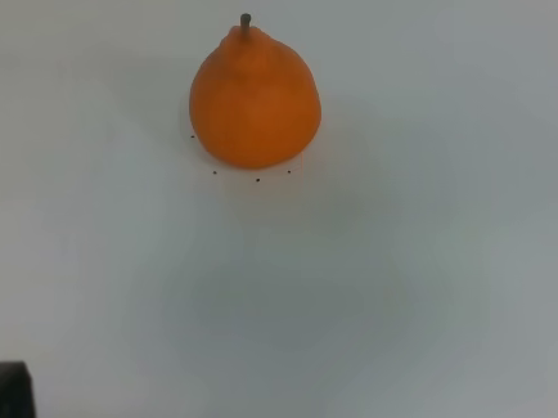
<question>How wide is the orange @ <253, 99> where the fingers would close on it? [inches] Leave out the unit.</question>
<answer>3.2</answer>
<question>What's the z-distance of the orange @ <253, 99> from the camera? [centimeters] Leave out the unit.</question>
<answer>44.8</answer>
